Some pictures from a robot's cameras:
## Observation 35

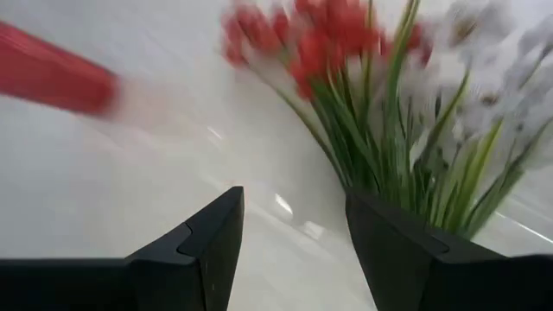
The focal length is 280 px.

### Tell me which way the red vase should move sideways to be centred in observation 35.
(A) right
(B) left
A

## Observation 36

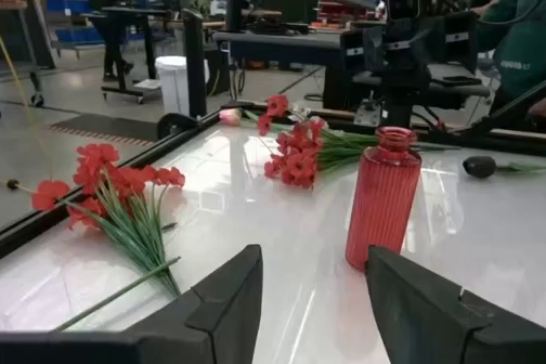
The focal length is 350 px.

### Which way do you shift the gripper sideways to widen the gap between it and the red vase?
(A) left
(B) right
A

